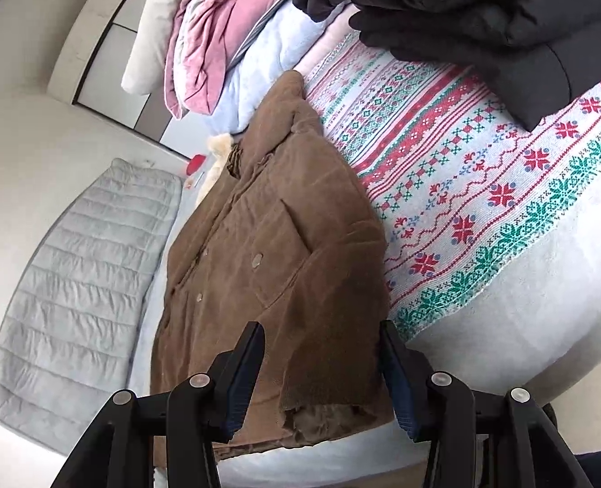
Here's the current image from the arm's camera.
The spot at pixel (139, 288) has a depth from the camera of 106.7 cm.
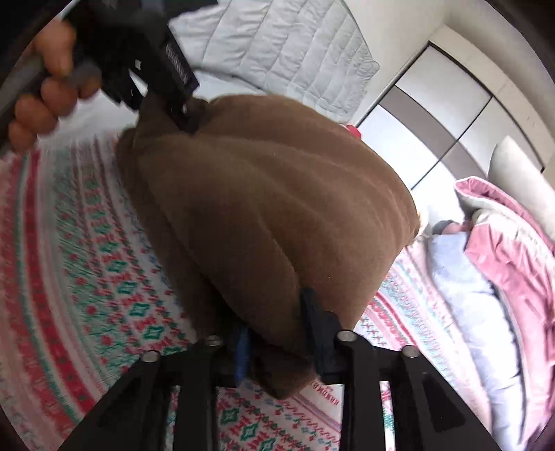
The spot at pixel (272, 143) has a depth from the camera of 18.4 cm.
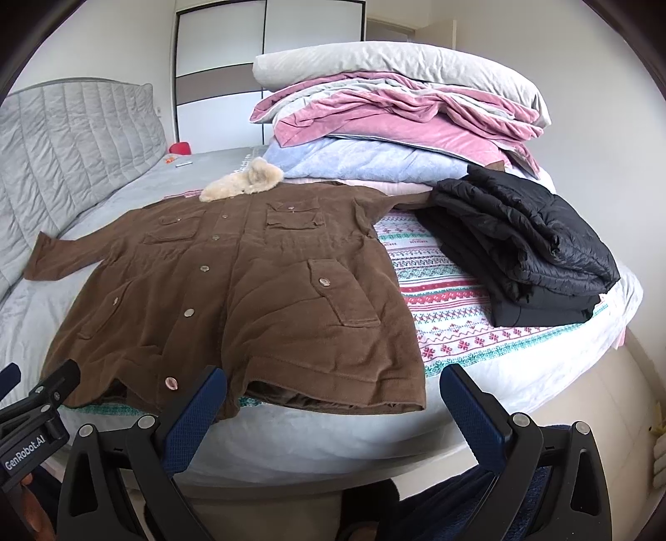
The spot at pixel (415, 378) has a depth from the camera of 24.2 cm.
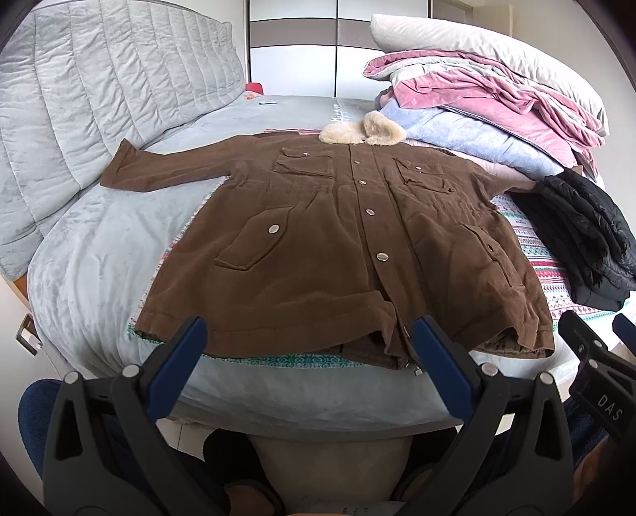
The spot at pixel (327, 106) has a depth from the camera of 112.8 cm.
